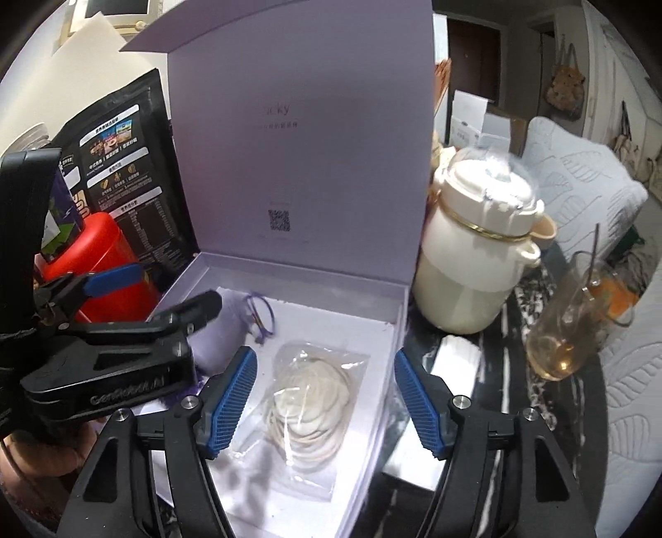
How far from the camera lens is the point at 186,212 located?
0.853 feet

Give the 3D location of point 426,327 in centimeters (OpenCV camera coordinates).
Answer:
(9.9, 4.4, 23.5)

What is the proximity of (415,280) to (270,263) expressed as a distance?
13.7cm

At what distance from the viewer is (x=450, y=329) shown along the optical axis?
213mm

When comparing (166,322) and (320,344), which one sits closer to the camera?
(166,322)

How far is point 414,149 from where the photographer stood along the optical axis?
0.136 meters

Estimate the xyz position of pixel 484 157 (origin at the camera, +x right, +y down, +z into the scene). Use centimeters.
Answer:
(11.8, -9.2, 14.6)

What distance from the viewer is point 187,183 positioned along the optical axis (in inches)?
8.21

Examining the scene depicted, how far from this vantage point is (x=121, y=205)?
0.668ft

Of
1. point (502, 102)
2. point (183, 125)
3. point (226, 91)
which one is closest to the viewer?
point (226, 91)

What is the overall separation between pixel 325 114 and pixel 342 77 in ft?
0.094

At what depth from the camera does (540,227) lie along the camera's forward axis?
0.781 feet

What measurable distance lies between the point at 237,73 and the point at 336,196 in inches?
4.94

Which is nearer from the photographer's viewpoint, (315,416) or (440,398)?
(440,398)

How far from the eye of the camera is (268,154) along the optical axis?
170 mm

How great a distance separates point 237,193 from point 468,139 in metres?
0.593

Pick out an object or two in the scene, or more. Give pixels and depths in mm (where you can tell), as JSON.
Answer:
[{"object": "box lid", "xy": [298, 137], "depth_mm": 155}, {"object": "pouch", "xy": [215, 331], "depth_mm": 218}, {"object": "glass cup", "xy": [571, 327]}, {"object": "dark marble table", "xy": [521, 383], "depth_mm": 178}, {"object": "cream lidded pot", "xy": [476, 257], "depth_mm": 156}]

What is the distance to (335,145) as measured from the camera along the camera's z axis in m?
0.152
